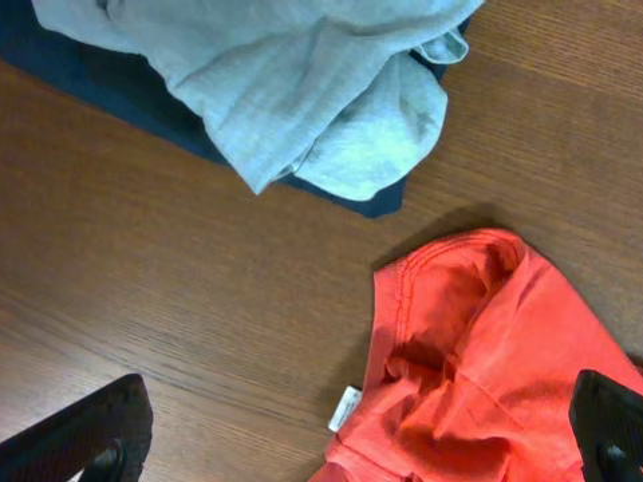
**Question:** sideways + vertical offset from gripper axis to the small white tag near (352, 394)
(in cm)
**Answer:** Left by 0.7 cm, then down by 14.5 cm.

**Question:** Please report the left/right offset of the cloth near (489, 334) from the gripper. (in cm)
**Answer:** Right by 7.5 cm.

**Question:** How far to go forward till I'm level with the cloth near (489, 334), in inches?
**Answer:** About 5.4 in.

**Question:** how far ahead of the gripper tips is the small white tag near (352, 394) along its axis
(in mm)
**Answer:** About 144 mm.

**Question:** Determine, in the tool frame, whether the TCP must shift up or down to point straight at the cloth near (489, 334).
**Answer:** Down.

